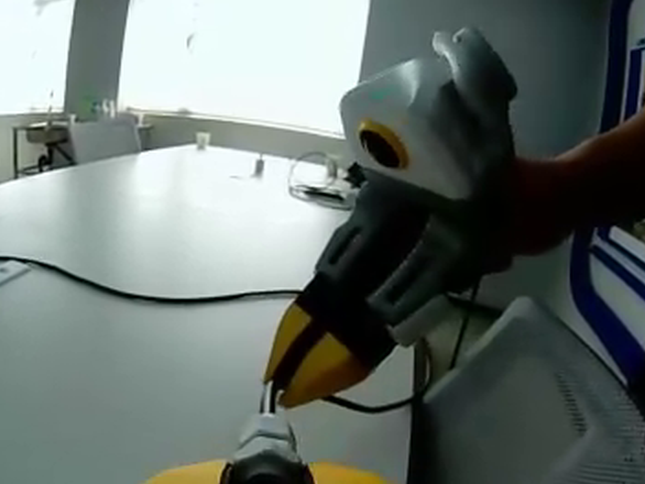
the spot at [182, 242] depth ... 677 mm.
camera depth of the spot at [464, 378] ... 349 mm.
the spot at [92, 33] depth ... 2623 mm.
farther target (the spot at [101, 345], the spot at [332, 220]) ... The spot at [332, 220].
estimated 3D distance, the spot at [290, 198] to the spot at [92, 33] ... 2952 mm.
camera-nearest of the spot at [295, 418] and the spot at [290, 198] ... The spot at [295, 418].
Euclidean the spot at [182, 242]–the spot at [464, 378] ... 533 mm.
